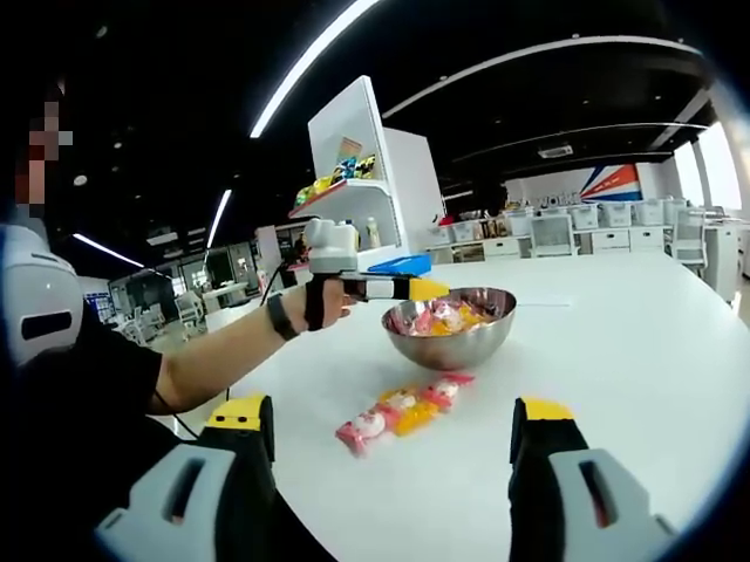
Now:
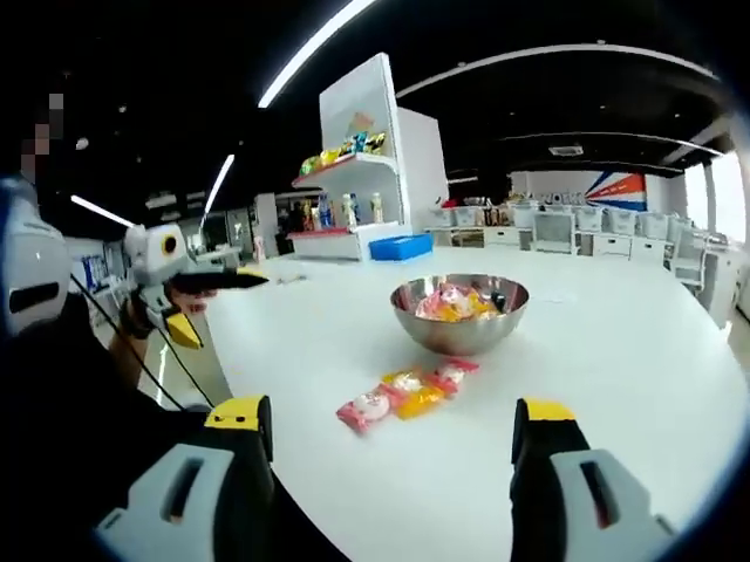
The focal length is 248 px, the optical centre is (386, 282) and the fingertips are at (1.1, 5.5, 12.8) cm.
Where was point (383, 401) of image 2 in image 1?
[379, 419]
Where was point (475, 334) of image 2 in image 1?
[465, 346]
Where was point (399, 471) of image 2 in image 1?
[394, 486]
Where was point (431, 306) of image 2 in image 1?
[422, 323]
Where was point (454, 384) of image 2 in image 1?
[447, 398]
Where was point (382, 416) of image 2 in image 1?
[378, 434]
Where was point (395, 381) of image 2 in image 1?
[391, 399]
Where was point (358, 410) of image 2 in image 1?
[355, 428]
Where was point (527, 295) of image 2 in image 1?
[515, 302]
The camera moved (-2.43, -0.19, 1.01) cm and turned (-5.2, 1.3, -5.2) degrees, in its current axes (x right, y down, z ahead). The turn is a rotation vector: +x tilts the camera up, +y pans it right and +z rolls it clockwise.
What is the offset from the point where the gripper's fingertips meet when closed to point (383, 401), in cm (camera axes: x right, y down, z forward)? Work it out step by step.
Match in image 1: (379, 419)
Lens distortion: too large to triangulate
Depth by eye ≈ 26.3 cm
Right of the camera ≈ -0.3 cm
Down from the camera ≈ 13.8 cm
From the fingertips = (right, down, depth) - fingertips = (-0.3, 13.8, 26.3) - (1.1, 5.5, 12.8) = (-1.4, 8.3, 13.5) cm
Between the fingers? no
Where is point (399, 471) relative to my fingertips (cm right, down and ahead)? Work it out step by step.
Match in image 1: (394, 486)
Lens distortion: too large to triangulate
Depth by eye ≈ 17.4 cm
Right of the camera ≈ 1.2 cm
Down from the camera ≈ 17.0 cm
From the fingertips = (right, down, depth) - fingertips = (1.2, 17.0, 17.4) - (1.1, 5.5, 12.8) = (0.1, 11.5, 4.6) cm
Between the fingers? no
